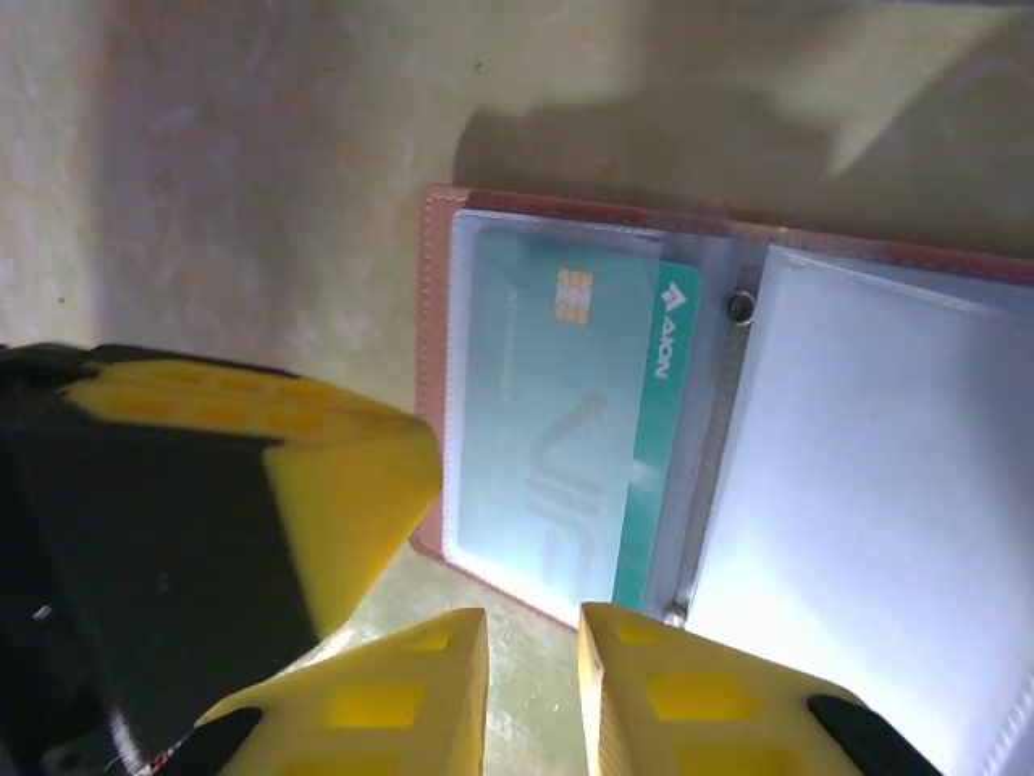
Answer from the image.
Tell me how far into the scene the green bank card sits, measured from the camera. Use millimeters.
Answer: ~135 mm
